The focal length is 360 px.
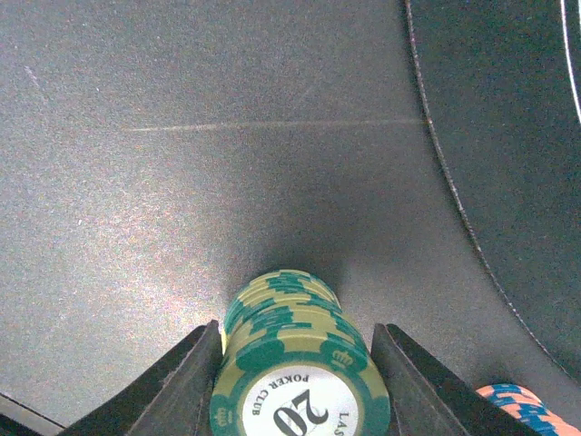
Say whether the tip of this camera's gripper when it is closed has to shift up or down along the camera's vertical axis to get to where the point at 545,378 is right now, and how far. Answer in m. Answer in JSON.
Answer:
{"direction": "down", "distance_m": 0.028}

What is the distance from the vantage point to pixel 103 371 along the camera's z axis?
0.131 m

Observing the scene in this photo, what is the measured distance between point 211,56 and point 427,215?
0.285 ft

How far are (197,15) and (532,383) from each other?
17.7cm

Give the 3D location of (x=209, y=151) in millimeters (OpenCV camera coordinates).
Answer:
(-25, -22, 114)

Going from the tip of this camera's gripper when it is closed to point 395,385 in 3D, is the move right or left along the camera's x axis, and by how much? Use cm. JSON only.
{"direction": "right", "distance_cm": 2.1}

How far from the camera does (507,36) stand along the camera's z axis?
0.351 feet

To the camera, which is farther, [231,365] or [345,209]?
[345,209]

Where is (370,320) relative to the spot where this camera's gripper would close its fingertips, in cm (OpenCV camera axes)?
(2.8, 0.3, 3.3)

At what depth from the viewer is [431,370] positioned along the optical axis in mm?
65

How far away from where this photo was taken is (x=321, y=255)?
123 millimetres

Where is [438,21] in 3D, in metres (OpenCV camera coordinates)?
(0.046, -0.059, 0.106)

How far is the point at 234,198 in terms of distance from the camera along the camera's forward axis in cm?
11.8

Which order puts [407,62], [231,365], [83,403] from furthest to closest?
[83,403]
[407,62]
[231,365]

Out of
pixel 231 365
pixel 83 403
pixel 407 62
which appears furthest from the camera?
pixel 83 403

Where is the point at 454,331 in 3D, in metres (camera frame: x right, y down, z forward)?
(0.062, 0.041, 0.131)

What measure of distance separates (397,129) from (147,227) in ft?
0.290

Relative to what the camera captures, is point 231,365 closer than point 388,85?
Yes

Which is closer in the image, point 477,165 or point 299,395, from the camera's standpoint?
point 299,395

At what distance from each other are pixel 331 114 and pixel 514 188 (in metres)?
0.066

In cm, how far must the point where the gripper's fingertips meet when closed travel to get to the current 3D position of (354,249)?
4.1

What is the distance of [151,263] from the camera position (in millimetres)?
122

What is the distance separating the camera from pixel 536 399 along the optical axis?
131mm

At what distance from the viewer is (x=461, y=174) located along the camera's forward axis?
0.116m

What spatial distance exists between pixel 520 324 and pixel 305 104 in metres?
0.112

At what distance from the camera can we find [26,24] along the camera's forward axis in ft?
0.344

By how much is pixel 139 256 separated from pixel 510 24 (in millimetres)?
139
